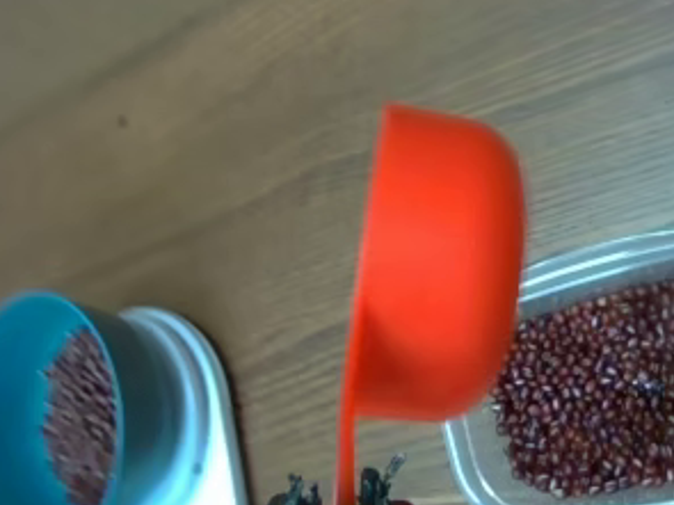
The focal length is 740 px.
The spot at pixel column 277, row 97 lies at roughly 20.5 inches from the camera.
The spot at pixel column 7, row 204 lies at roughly 26.7 inches from the camera.
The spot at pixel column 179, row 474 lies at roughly 18.9 inches from the camera.
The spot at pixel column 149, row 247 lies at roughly 22.5 inches from the camera.
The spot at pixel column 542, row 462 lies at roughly 14.1 inches from the camera.
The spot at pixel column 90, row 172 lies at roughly 24.5 inches from the camera.
